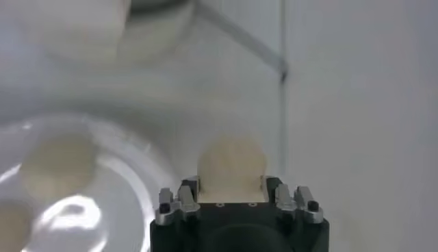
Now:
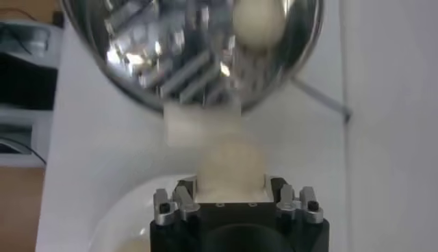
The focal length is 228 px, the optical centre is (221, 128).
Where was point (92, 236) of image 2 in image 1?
out of view
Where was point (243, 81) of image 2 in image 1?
out of view
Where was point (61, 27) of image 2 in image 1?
out of view
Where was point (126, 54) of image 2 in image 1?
out of view
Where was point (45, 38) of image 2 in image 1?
out of view
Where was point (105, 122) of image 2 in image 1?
out of view
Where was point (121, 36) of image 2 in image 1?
out of view
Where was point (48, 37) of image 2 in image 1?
out of view
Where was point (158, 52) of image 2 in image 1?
out of view
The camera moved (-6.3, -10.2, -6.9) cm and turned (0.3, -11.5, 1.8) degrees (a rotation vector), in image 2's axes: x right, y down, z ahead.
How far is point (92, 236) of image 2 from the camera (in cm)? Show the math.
In image 1: out of view, so can't triangulate
Depth by eye: about 38.4 cm
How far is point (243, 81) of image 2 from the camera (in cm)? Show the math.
In image 1: out of view, so can't triangulate
Depth by eye: about 32.1 cm
